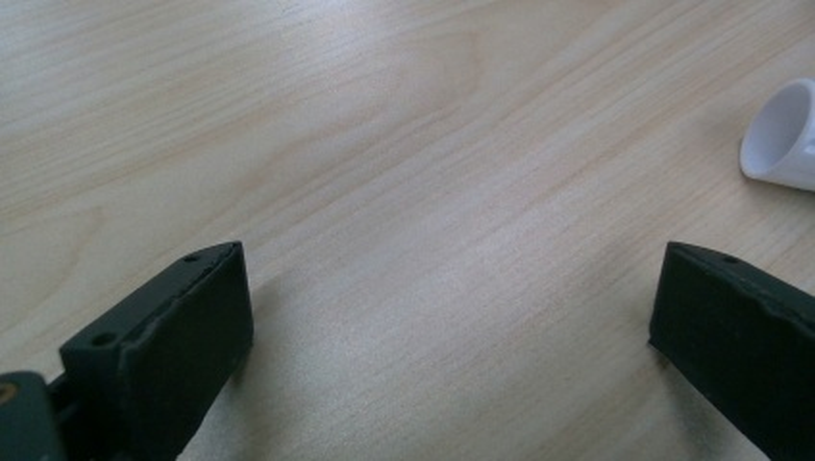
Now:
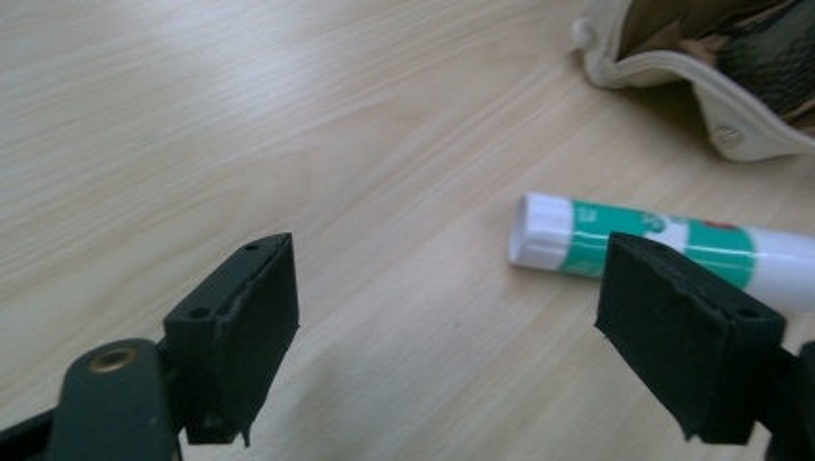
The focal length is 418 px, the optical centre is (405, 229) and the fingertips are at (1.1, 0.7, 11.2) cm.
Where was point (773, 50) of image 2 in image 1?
out of view
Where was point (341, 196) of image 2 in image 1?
[519, 85]
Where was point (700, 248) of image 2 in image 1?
out of view
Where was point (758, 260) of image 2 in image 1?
out of view
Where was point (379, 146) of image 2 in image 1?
[562, 32]
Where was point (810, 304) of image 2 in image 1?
out of view
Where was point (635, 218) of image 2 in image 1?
out of view
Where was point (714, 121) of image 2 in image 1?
out of view
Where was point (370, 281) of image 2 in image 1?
[564, 183]
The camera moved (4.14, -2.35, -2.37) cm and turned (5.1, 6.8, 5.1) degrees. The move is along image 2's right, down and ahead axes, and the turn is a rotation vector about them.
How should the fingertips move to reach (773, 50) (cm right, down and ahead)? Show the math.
In image 1: out of view, so can't triangulate
Estimated depth ≈ 15.8 cm
Right of the camera ≈ 14.1 cm
Down from the camera ≈ -6.8 cm
From the fingertips = (right, down, depth) - fingertips = (14.1, -6.8, 15.8) - (1.1, 0.7, 11.2) = (13.0, -7.5, 4.6) cm
Between the fingers? no
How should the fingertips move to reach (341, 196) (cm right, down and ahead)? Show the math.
In image 1: (519, 85)
Lens distortion: small
Without the rotation = (519, 85) rotated by (-5.1, -6.8, -5.1) degrees = (454, 121)
Parallax in x = 454 - 341 = 113 px
Pixels from centre = 454 - 405 = 49 px
Depth = (focal length · move right - pixels from centre · move ahead) / parallax = (418 · 4.14 - 49 · (-2.37)) / 113 = (1730.52 - (-116.13)) / 113 = 1846.65 / 113 = 16.3 cm
Right of the camera = (x - centre x) · depth / focal length = (341 - 405) · 16.3 / 418 = -2.5 cm
Down from the camera = (y - centre y) · depth / focal length = (196 - 229) · 16.3 / 418 = -1.3 cm
From the fingertips = (right, down, depth) - fingertips = (-2.5, -1.3, 16.3) - (1.1, 0.7, 11.2) = (-3.6, -2.0, 5.1) cm
Between the fingers? no
